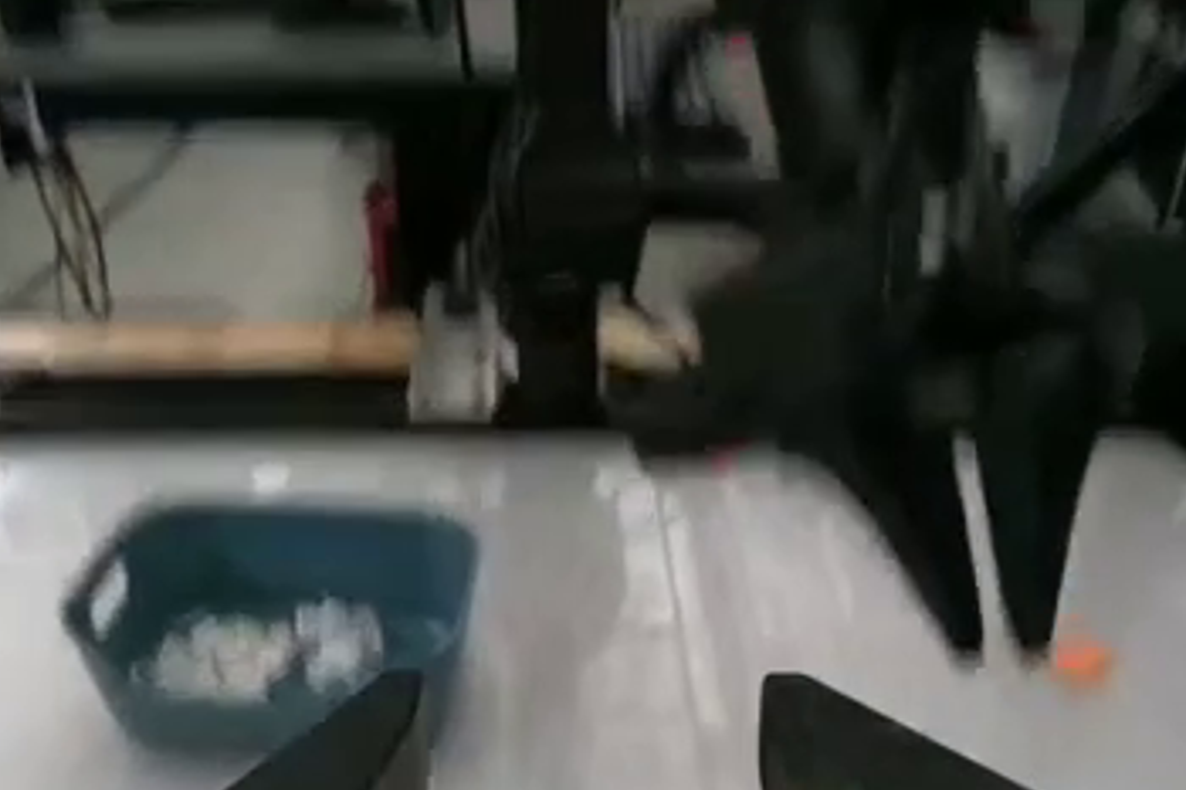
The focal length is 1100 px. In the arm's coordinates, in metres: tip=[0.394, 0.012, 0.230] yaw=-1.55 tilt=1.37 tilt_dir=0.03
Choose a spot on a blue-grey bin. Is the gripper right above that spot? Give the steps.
Blue-grey bin: at (211, 557)
Where the gripper would land: below the image
Offset right in the image ≈ -0.138 m
Offset up in the image ≈ 0.316 m
Image right, in the arm's axes = (cos(yaw), sin(yaw)) = (cos(-1.55), sin(-1.55)) = (0.021, -1.000)
Image up, in the arm's axes = (-sin(yaw), cos(yaw)) = (1.000, 0.021)
Move = offset right × image right + offset up × image up = -0.138 × (0.021, -1.000) + 0.316 × (1.000, 0.021) = (0.313, 0.145) m
Goal = tip + move = (0.394, 0.012) + (0.313, 0.145) = (0.707, 0.157) m
Length of the move = √(0.313² + 0.145²) = 0.345 m
Lined up (within 0.02 m)? 0.345 ≥ 0.02, so no
